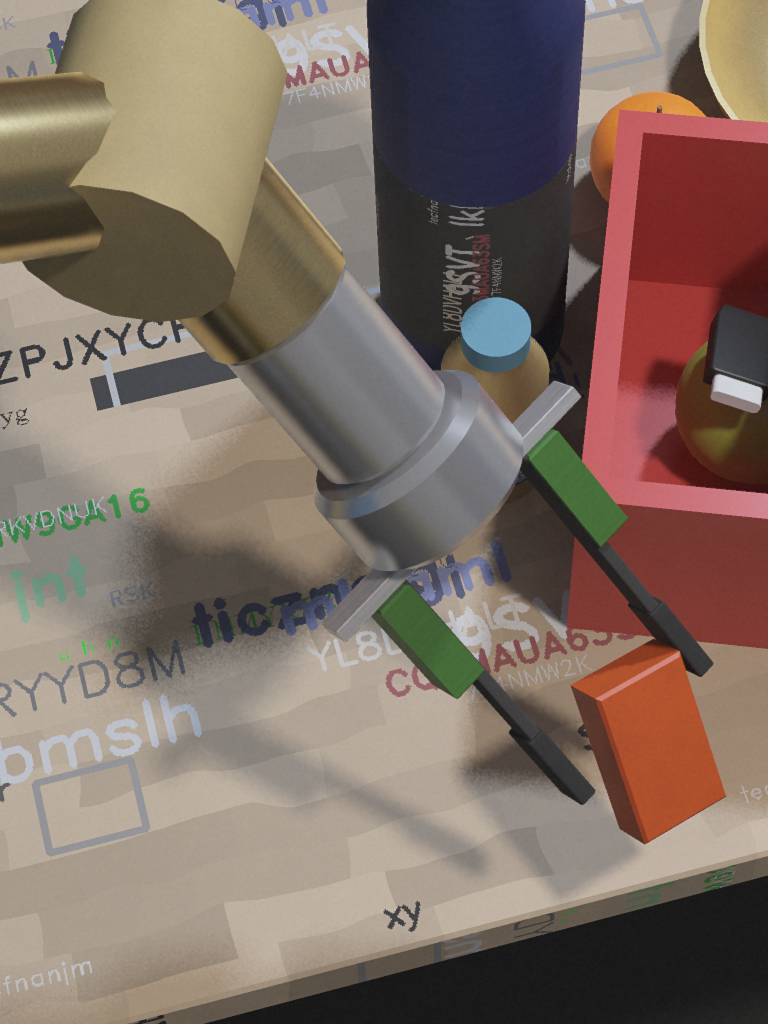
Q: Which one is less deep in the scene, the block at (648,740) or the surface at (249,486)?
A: block at (648,740)
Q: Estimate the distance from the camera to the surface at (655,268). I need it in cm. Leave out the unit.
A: 119.8
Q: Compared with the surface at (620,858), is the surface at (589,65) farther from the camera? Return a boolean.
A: true
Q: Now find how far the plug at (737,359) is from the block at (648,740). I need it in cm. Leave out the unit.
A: 20.3
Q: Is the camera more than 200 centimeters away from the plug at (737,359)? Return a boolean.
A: false
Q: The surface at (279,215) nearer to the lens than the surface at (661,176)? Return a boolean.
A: true
